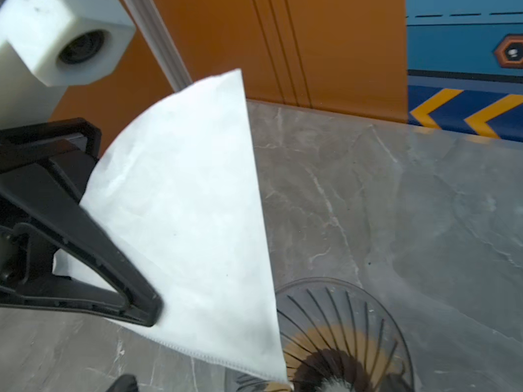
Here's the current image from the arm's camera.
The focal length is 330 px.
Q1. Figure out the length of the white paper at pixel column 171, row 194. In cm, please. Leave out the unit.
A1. 10.1

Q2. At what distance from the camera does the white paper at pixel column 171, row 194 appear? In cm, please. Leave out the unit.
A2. 12.6

